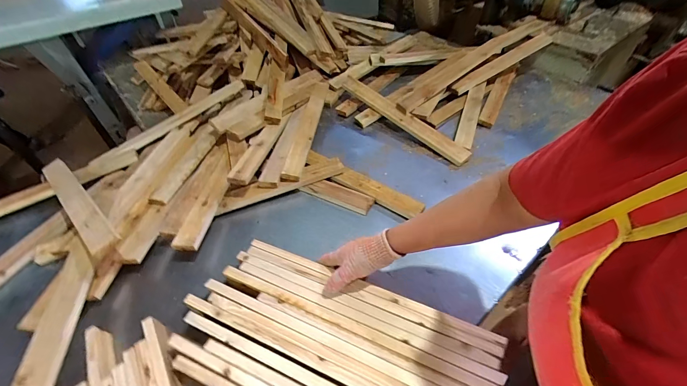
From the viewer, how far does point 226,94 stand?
1.064 meters

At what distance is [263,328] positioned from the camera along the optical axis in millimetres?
516

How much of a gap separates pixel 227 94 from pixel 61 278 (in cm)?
71.8

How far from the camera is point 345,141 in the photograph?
95.4 cm

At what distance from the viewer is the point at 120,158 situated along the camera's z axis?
89.2 centimetres

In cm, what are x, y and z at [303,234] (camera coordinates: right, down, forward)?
(-9.6, 10.0, 72.0)

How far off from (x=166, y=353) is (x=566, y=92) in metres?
1.450

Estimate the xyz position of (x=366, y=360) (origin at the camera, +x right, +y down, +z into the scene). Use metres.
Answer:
(0.036, 0.268, 0.477)

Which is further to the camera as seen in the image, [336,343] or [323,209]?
[323,209]

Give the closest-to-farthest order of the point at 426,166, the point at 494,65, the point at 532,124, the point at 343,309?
the point at 343,309
the point at 426,166
the point at 532,124
the point at 494,65

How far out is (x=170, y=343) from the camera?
50.5 cm

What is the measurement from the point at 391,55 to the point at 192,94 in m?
0.846

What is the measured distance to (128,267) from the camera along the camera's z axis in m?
0.639

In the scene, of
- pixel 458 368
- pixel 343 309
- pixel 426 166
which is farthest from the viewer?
pixel 426 166

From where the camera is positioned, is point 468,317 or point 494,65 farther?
point 494,65

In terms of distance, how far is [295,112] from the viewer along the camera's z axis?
41.63 inches

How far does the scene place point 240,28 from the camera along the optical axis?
4.192 ft

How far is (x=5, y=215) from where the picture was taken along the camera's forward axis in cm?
77.9

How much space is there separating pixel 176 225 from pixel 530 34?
1.467 m

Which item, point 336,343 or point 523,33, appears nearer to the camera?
point 336,343

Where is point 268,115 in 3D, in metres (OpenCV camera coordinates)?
(-0.236, -0.242, 0.938)

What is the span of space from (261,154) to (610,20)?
5.370 feet

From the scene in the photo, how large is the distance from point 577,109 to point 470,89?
36.1cm
